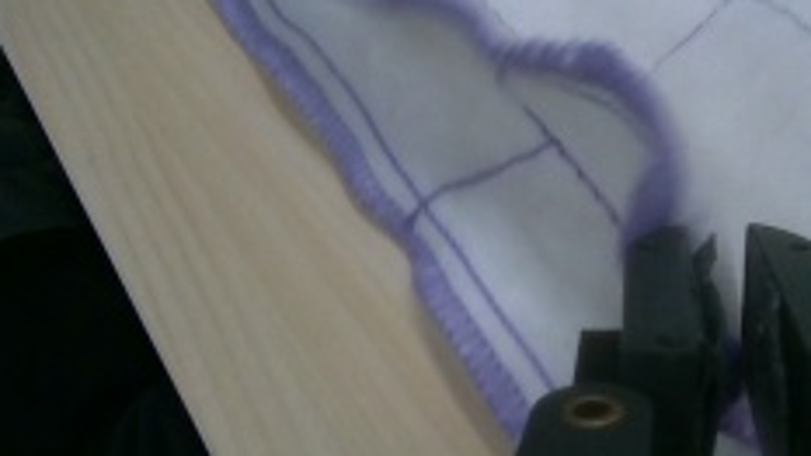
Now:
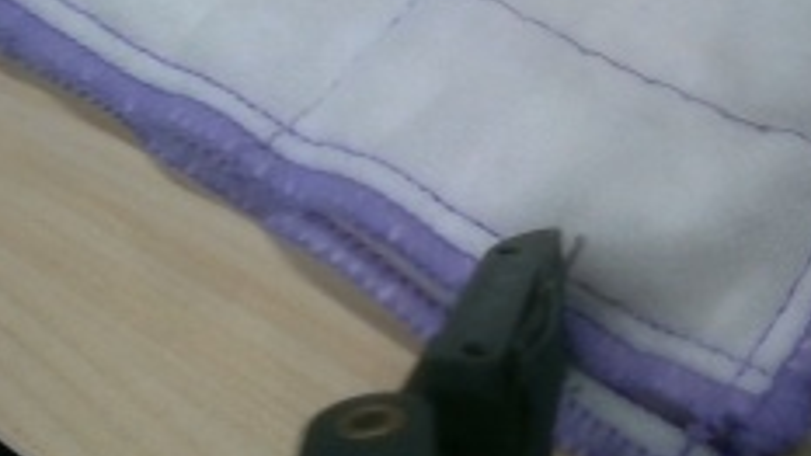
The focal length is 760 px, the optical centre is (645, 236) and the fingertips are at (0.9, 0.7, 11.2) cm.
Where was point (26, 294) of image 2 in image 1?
[220, 261]
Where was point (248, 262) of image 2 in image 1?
[381, 300]
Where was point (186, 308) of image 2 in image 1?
[323, 314]
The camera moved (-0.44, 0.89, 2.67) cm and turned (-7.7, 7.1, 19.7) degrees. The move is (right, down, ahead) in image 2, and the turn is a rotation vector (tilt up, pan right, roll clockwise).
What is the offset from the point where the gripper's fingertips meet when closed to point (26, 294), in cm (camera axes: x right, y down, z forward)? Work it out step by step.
Same point in image 1: (220, 261)
Lens distortion: small
Corrected for the turn = (220, 261) rotated by (7.7, -7.1, -19.7) degrees = (112, 328)
Shift in x = 112 − 26 = 86 px
Pixels from centre = 112 − 645 = -533 px
Depth = (focal length × move right − pixels from centre × move ahead) ÷ shift = (760 × (-0.44) − (-533) × 2.67) ÷ 86 = (-334.4 − (-1423.11)) ÷ 86 = 1088.71 ÷ 86 = 12.7 cm
Right of the camera ≈ -10.5 cm
Down from the camera ≈ 1.0 cm
From the fingertips = (right, down, depth) − fingertips = (-10.5, 1.0, 12.7) − (0.9, 0.7, 11.2) = (-11.4, 0.3, 1.5) cm
If I closed now, would that point be between the fingertips? no
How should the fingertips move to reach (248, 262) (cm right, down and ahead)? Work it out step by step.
Same point in image 1: (381, 300)
Lens distortion: small
Corrected for the turn = (381, 300) rotated by (7.7, -7.1, -19.7) degrees = (297, 305)
Shift in x = 297 − 248 = 49 px
Pixels from centre = 297 − 645 = -348 px
Depth = (focal length × move right − pixels from centre × move ahead) ÷ shift = (760 × (-0.44) − (-348) × 2.67) ÷ 49 = (-334.4 − (-929.16)) ÷ 49 = 594.76 ÷ 49 = 12.1 cm
Right of the camera = (x − centre x) × depth ÷ focal length = (248 − 645) × 12.1 ÷ 760 = -6.3 cm
Down from the camera = (y − centre y) × depth ÷ focal length = (262 − 236) × 12.1 ÷ 760 = 0.4 cm
From the fingertips = (right, down, depth) − fingertips = (-6.3, 0.4, 12.1) − (0.9, 0.7, 11.2) = (-7.2, -0.3, 0.9) cm
If I closed now, would that point be between the fingertips? no
